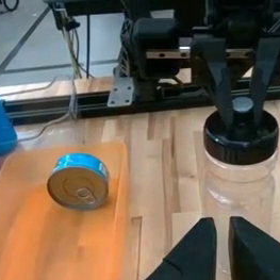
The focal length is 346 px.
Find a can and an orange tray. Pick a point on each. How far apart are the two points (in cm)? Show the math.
Can: pixel (78, 180), depth ~ 48.5 cm
Orange tray: pixel (29, 256), depth ~ 46.5 cm
Gap across the image ~ 12.0 cm
Depth gap = 48.5 - 46.5 = 2.0 cm
Straight-line distance = sqrt(gap across the image**2 + depth gap**2) = sqrt(12.0**2 + 2.0**2) = 12.2 cm
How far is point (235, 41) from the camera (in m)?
0.32
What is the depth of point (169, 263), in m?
0.07
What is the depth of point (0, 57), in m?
3.22
